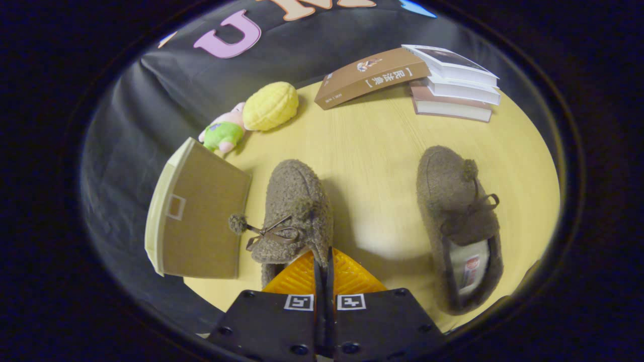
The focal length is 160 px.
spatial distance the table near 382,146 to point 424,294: 0.273 m
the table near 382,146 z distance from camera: 0.258 m
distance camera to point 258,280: 0.245 m
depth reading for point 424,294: 0.145 m
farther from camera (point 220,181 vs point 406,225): Point 220,181
